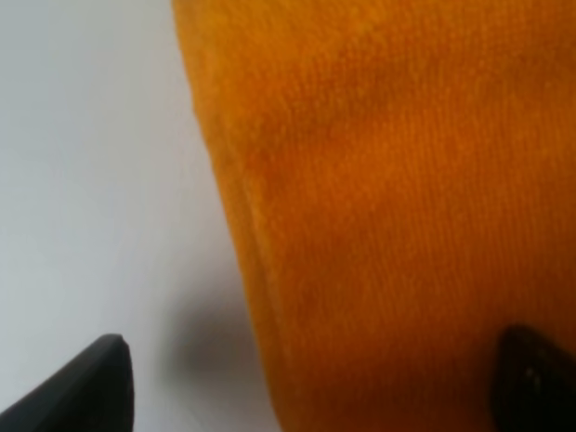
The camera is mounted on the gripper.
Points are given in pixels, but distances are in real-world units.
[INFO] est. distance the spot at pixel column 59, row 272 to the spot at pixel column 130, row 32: 0.06 m.
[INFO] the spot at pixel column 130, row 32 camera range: 0.14 m.
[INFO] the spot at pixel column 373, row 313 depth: 0.12 m.
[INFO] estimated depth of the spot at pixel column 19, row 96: 0.14 m.
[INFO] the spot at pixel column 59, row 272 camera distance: 0.14 m.
